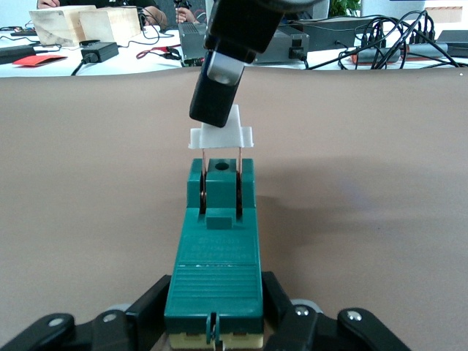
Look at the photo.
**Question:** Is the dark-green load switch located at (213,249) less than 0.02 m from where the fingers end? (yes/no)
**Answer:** No

